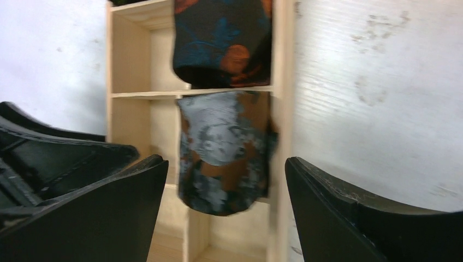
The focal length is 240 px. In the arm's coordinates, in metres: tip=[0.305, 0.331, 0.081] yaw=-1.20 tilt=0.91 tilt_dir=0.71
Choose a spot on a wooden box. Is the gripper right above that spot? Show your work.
Wooden box: pixel (196, 237)
Spot straight below the gripper: (224, 159)
Error right in the image ≈ -0.051 m
Error up in the image ≈ -0.082 m
Image right, in the arm's axes = (cos(yaw), sin(yaw)) = (cos(-1.20), sin(-1.20)) = (0.362, -0.932)
Image up, in the arm's axes = (-sin(yaw), cos(yaw)) = (0.932, 0.362)
Move = error right × image right + error up × image up = -0.051 × (0.362, -0.932) + (-0.082) × (0.932, 0.362) = (-0.095, 0.018) m
New position = tip + move = (0.305, 0.331) + (-0.095, 0.018) = (0.210, 0.349) m
Distance to move = √((-0.095)² + 0.018²) = 0.097 m
Lined up (within 0.02 m)? 0.097 ≥ 0.02, so no
